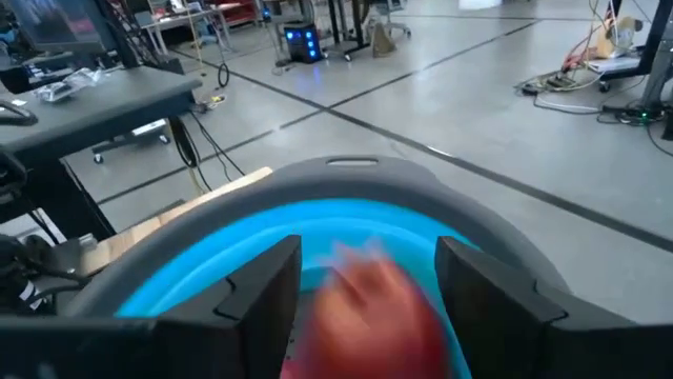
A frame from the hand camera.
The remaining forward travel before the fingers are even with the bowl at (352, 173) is 97mm.
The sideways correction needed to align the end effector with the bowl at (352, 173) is 1mm left.
